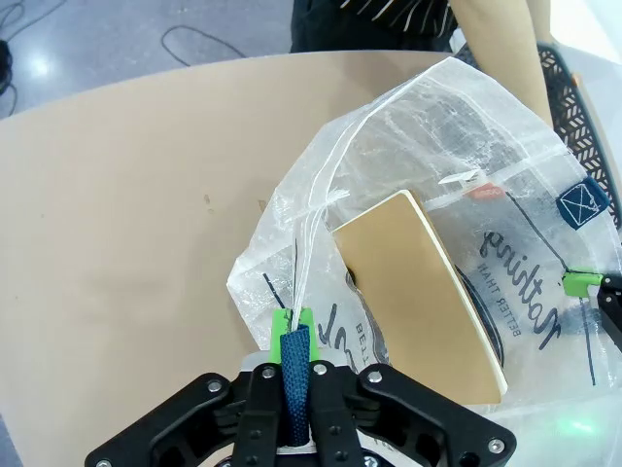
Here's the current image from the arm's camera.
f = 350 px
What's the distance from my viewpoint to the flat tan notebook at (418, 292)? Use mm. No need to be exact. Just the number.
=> 218
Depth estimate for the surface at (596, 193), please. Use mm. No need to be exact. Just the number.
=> 143
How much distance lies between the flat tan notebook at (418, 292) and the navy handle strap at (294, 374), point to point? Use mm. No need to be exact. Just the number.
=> 129
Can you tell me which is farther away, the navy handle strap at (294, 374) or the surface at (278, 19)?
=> surface at (278, 19)
